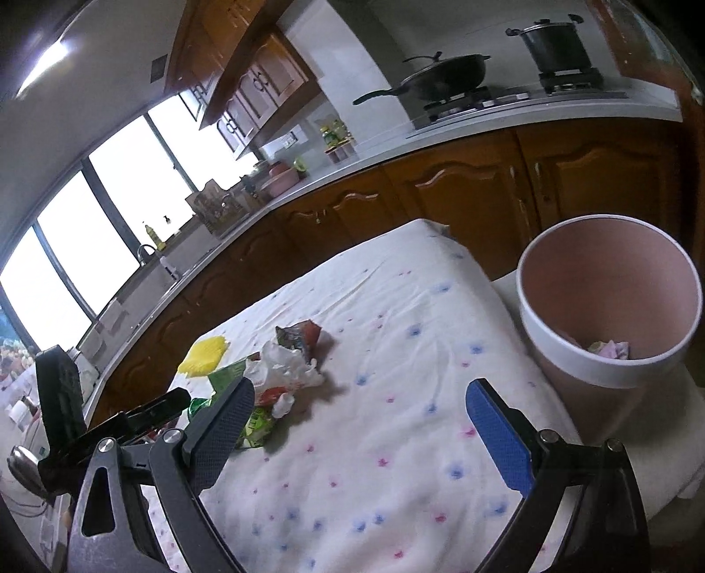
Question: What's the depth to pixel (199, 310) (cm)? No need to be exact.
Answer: 128

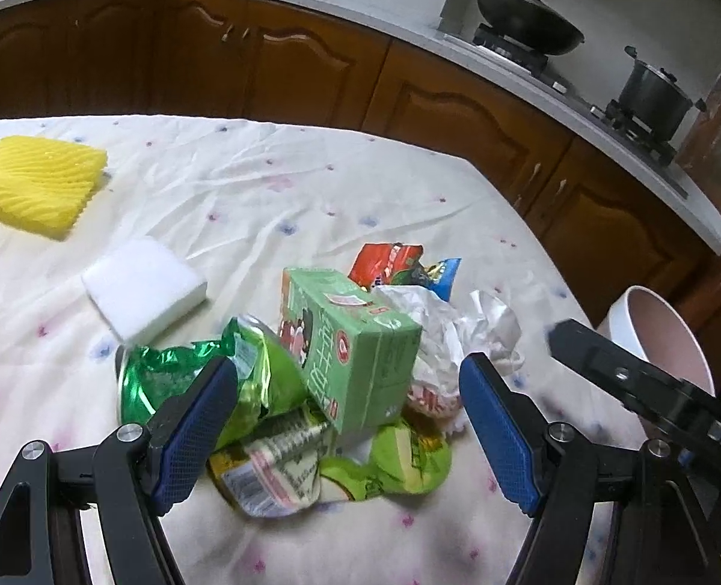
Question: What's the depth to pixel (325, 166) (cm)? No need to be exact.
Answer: 35

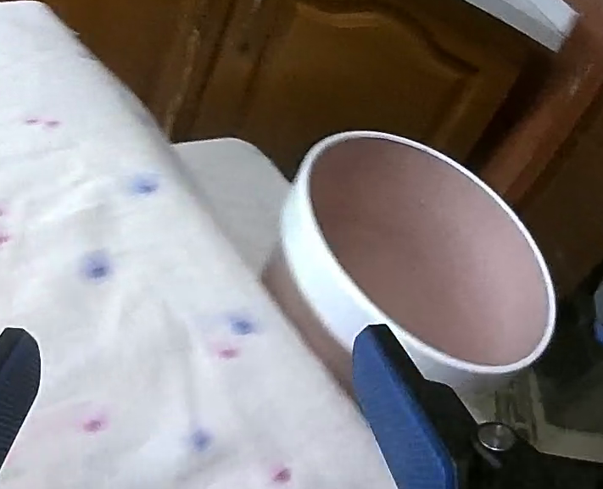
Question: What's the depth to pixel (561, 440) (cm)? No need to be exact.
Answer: 125

